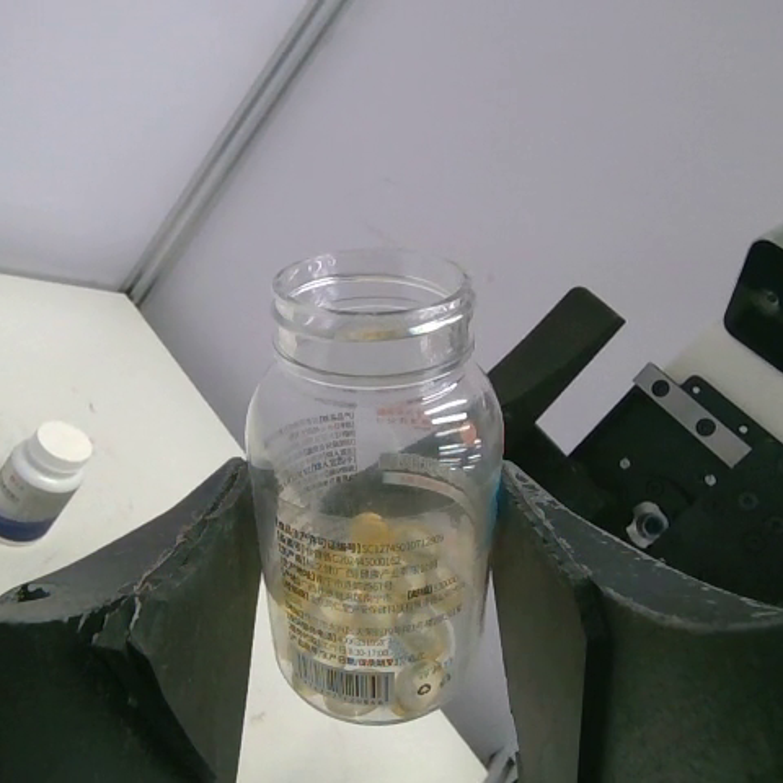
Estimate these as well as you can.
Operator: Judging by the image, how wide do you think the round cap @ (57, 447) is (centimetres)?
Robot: Approx. 3.7 cm
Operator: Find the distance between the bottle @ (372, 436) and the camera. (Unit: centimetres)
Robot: Approx. 10.8 cm
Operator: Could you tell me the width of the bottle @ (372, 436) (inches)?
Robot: Approx. 1.8 in
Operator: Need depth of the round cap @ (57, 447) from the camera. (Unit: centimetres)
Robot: Approx. 43.2 cm
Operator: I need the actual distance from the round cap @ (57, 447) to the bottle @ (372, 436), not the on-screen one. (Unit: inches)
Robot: Approx. 15.4 in
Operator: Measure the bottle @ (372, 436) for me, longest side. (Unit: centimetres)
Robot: Approx. 9.8 cm
